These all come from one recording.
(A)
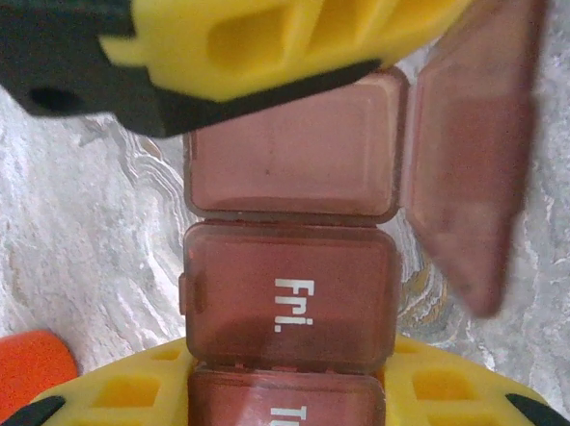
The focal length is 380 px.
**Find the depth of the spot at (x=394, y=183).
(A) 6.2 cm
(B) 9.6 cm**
(A) 6.2 cm

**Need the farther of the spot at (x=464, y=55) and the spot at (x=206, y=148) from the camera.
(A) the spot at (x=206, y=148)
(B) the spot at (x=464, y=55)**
(B) the spot at (x=464, y=55)

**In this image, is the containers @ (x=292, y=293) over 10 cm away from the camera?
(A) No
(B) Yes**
(A) No

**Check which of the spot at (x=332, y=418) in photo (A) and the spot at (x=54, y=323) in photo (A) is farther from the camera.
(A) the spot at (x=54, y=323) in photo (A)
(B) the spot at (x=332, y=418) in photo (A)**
(A) the spot at (x=54, y=323) in photo (A)

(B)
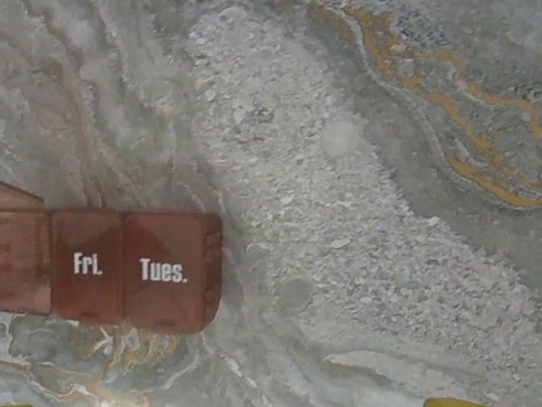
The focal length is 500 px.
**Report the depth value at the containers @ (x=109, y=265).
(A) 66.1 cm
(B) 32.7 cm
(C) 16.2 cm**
(C) 16.2 cm

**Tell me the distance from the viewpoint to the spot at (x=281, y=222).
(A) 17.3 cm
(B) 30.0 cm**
(A) 17.3 cm

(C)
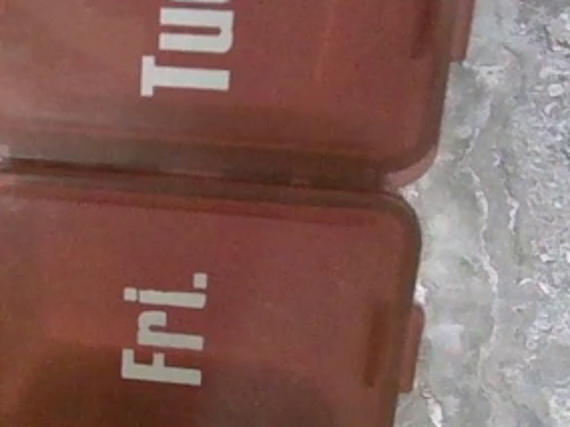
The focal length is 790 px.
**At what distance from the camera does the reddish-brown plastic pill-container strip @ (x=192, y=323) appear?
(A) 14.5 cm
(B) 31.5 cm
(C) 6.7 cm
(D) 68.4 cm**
(C) 6.7 cm

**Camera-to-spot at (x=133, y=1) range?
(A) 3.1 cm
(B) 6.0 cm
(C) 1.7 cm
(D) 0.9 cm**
(B) 6.0 cm

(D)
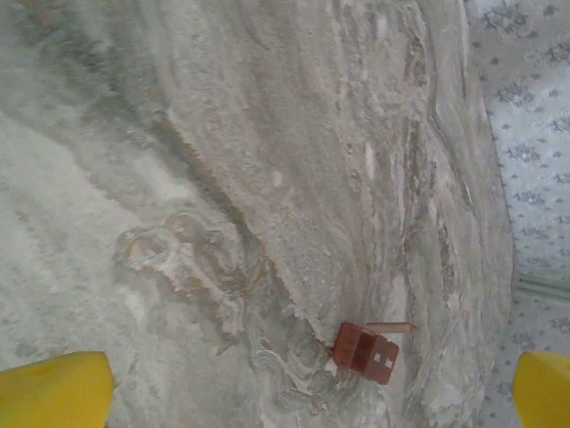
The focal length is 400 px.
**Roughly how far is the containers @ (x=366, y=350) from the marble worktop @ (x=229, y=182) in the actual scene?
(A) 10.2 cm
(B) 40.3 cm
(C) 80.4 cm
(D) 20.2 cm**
(D) 20.2 cm

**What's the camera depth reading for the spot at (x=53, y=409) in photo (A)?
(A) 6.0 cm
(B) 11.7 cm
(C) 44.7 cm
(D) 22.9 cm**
(A) 6.0 cm

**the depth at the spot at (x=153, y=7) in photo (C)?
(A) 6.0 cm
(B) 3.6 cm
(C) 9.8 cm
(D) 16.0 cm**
(A) 6.0 cm

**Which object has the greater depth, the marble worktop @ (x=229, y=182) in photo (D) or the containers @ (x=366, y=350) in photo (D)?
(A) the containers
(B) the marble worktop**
(A) the containers

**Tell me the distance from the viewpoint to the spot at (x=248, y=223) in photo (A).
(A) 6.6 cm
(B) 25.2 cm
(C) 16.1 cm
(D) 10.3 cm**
(A) 6.6 cm

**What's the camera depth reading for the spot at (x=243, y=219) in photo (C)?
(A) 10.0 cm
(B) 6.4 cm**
(B) 6.4 cm

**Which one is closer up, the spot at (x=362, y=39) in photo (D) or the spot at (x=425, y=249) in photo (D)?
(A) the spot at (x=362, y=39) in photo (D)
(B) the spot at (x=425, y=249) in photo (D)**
(A) the spot at (x=362, y=39) in photo (D)

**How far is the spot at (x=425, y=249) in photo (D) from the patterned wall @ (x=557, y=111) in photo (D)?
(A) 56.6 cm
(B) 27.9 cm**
(B) 27.9 cm

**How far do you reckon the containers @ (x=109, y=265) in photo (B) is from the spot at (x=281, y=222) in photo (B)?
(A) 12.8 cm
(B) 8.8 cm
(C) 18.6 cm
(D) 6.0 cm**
(D) 6.0 cm

